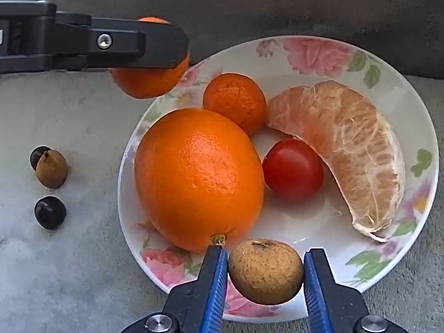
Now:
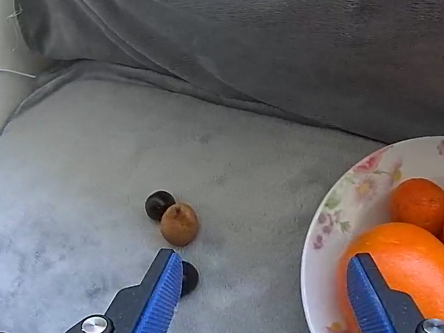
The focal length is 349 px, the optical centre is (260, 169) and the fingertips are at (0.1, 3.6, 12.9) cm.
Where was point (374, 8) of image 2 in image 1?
out of view
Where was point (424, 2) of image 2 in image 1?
out of view
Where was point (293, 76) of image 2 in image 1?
[126, 24]
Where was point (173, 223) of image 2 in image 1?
[43, 166]
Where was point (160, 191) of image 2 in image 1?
[40, 146]
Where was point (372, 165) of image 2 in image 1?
[191, 79]
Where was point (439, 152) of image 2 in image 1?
[259, 54]
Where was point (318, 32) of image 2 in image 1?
out of view
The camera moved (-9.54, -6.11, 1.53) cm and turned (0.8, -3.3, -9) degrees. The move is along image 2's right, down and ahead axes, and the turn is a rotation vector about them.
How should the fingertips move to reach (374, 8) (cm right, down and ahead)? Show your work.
In image 1: out of view, so can't triangulate
Depth by eye: about 16.0 cm
Right of the camera: about 5.9 cm
Down from the camera: about -8.3 cm
Offset = (right, down, depth) - fingertips = (5.9, -8.3, 16.0) - (0.1, 3.6, 12.9) = (5.8, -11.9, 3.1) cm
Would the fingertips close on that exact spot? no
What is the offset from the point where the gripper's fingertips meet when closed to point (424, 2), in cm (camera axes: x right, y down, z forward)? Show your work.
In image 1: out of view, so can't triangulate
Depth by eye: about 14.5 cm
Right of the camera: about 8.1 cm
Down from the camera: about -8.3 cm
Offset = (right, down, depth) - fingertips = (8.1, -8.3, 14.5) - (0.1, 3.6, 12.9) = (8.0, -11.9, 1.6) cm
Would the fingertips close on that exact spot? no
